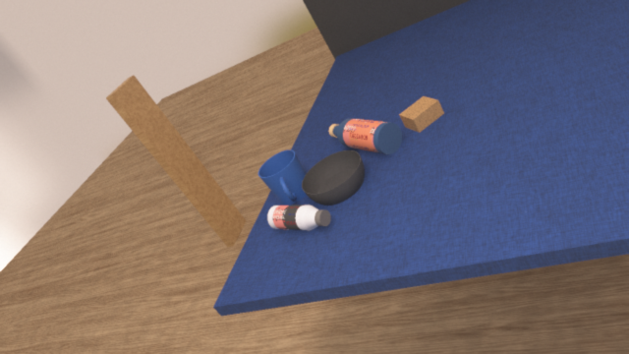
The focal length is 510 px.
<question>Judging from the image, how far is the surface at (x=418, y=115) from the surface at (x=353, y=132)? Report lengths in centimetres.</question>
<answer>13.7 centimeters</answer>
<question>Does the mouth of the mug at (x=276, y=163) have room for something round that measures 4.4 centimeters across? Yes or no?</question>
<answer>yes</answer>
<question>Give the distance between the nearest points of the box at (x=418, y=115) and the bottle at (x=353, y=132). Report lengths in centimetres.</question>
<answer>3.1 centimeters</answer>
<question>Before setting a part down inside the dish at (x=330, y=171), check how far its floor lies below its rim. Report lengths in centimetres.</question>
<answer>4.0 centimeters</answer>
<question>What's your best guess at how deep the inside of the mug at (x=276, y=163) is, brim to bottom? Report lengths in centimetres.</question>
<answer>8.1 centimeters</answer>
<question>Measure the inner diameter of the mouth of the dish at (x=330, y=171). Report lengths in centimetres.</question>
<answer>13.0 centimeters</answer>
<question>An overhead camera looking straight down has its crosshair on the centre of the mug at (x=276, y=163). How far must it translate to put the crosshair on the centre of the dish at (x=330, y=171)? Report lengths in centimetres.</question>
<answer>12.1 centimeters</answer>
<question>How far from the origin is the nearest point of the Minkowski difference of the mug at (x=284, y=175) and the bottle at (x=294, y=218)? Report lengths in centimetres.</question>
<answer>1.9 centimeters</answer>
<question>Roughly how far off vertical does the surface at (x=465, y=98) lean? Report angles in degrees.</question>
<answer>90°</answer>
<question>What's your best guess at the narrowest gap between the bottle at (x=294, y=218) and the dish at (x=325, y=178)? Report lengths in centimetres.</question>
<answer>2.2 centimeters</answer>
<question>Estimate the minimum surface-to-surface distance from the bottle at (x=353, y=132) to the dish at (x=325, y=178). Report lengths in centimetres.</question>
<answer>2.9 centimeters</answer>
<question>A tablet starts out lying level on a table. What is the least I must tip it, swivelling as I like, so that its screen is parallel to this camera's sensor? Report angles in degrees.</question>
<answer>63°</answer>
